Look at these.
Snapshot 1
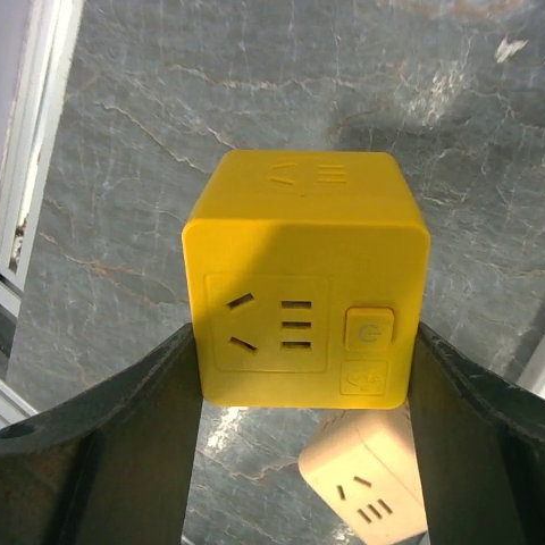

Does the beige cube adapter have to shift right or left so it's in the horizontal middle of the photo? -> left
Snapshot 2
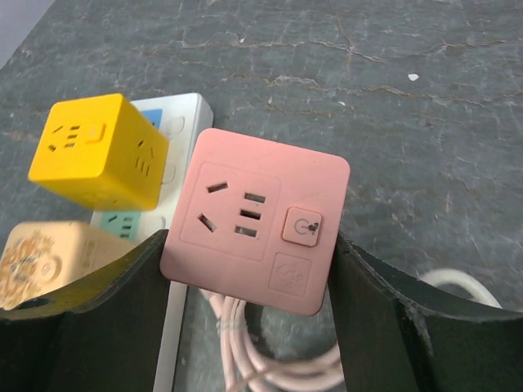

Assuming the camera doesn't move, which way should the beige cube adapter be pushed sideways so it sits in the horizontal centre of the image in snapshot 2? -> right
